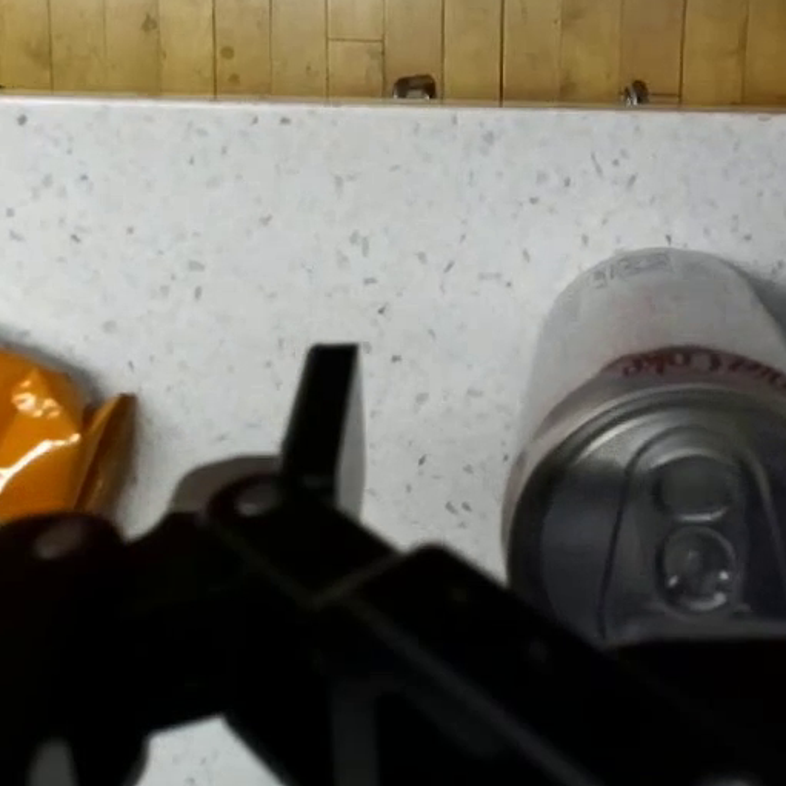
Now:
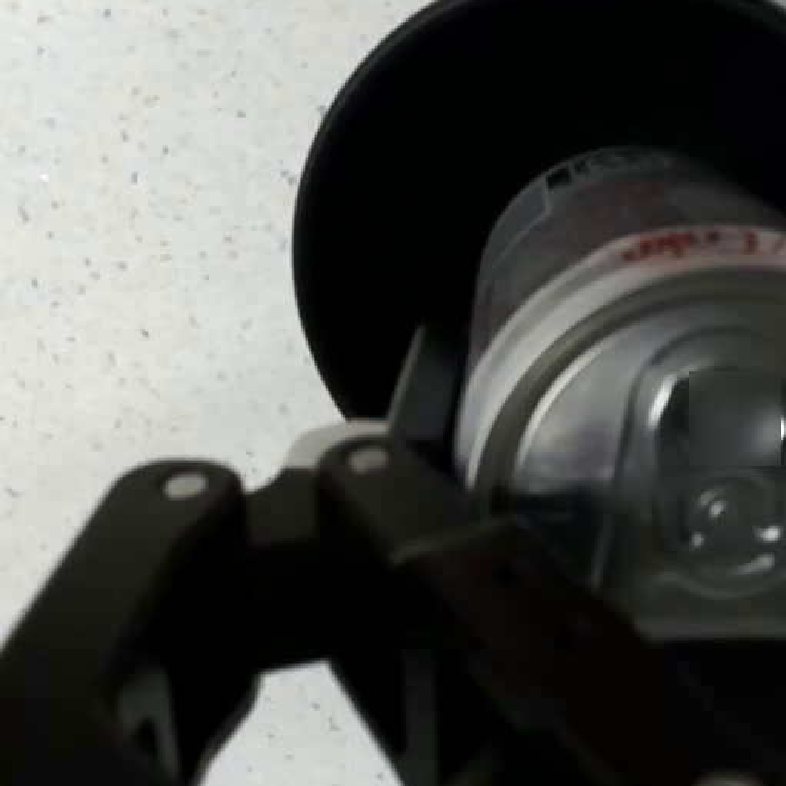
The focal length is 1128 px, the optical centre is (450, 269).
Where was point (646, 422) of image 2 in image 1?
moved
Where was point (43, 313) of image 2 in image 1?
out of view
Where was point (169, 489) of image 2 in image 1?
on the gripper
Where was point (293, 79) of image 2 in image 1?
out of view
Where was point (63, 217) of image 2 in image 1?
out of view
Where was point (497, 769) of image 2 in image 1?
on the gripper
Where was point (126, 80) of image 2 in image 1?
out of view
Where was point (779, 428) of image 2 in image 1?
moved
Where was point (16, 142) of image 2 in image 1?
out of view
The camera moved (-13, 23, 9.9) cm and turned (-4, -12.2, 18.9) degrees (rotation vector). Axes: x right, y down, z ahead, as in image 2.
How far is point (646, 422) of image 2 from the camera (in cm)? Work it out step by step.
In image 1: it moved, so can't triangulate
Depth ~ 13.3 cm
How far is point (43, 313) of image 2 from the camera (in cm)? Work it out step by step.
In image 1: out of view, so can't triangulate
Depth ~ 30.7 cm
